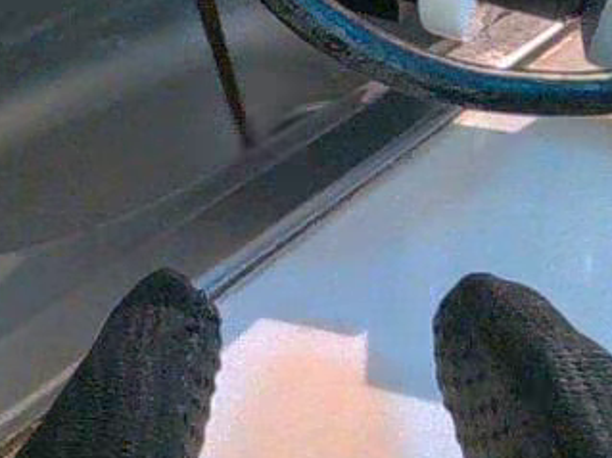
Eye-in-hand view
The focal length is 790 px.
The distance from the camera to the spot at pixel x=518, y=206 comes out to 158 millimeters.
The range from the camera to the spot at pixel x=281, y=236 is 152 millimeters.
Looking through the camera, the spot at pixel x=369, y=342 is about 135 millimeters away.
